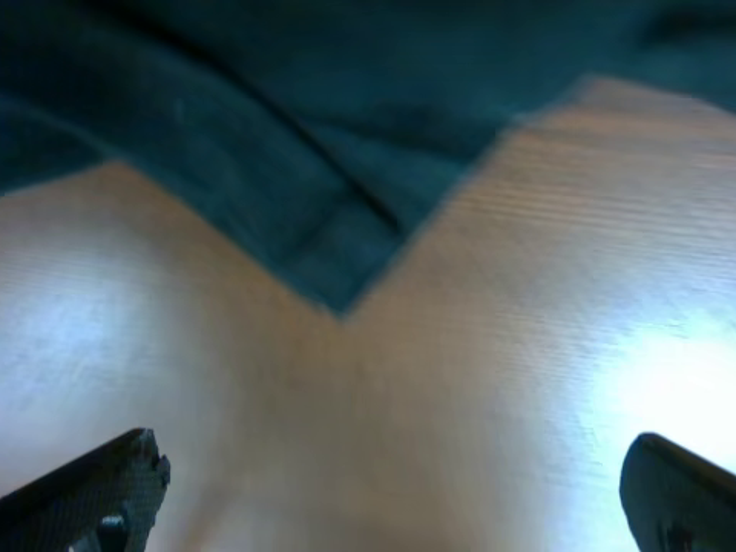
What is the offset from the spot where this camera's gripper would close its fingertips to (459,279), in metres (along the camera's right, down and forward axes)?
(0.029, -0.033, 0.085)

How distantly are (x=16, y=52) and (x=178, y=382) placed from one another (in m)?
0.144

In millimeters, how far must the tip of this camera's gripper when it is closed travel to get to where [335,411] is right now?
125

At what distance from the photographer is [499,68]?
0.150 meters

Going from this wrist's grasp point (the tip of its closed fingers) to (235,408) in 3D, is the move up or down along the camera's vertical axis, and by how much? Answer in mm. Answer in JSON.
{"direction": "down", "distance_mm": 26}

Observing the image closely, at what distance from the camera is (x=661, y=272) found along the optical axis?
16.2 centimetres

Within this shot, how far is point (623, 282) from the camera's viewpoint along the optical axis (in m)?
0.166

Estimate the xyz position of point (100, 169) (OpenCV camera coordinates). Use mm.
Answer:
(-104, -42, 198)

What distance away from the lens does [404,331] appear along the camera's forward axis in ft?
0.636

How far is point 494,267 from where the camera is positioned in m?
0.175

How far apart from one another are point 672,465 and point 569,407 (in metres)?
0.118

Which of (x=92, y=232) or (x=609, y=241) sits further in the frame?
(x=92, y=232)

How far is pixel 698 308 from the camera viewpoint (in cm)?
16.3

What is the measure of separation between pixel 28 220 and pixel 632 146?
23.5 cm

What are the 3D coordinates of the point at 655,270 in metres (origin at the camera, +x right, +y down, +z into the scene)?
(0.097, -0.002, 0.162)

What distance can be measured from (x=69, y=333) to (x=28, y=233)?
4.8 cm

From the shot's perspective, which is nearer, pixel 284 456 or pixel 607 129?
pixel 607 129

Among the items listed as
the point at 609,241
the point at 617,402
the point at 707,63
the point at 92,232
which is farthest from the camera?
the point at 92,232

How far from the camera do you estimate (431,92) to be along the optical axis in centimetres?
15.8

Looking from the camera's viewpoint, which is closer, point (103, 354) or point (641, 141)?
point (641, 141)

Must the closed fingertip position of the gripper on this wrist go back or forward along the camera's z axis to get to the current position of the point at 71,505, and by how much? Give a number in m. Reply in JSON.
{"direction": "back", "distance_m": 0.024}

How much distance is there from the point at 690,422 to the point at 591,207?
9.3 centimetres

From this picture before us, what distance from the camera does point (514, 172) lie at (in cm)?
16.1

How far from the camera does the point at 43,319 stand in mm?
235

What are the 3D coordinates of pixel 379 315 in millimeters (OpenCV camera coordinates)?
(5, 15, 193)

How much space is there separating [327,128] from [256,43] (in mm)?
35

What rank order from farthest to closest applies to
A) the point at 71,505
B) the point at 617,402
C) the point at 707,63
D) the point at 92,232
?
the point at 92,232 > the point at 617,402 > the point at 707,63 > the point at 71,505
